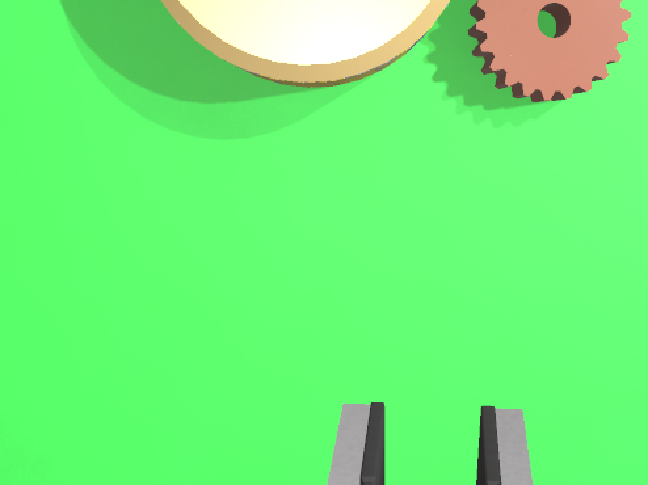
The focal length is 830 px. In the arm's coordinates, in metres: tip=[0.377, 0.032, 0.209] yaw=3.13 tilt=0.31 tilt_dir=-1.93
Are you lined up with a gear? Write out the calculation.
Gear: at (575, 16)
Where the gripper would land: (388, 277)
Offset right in the image ≈ 0.050 m
Offset up in the image ≈ 0.077 m
Image right, in the arm's axes = (cos(yaw), sin(yaw)) = (cos(3.13), sin(3.13)) = (-1.000, 0.012)
Image up, in the arm's axes = (-sin(yaw), cos(yaw)) = (-0.012, -1.000)
Move = offset right * image right + offset up * image up = 0.050 * (-1.000, 0.012) + 0.077 * (-0.012, -1.000) = (-0.051, -0.076) m
Target = tip + move = (0.377, 0.032) + (-0.051, -0.076) = (0.326, -0.044) m
Length of the move = sqrt((-0.051)^2 + (-0.076)^2) = 0.092 m
Lined up (within 0.02 m)? 0.092 >= 0.02, so no
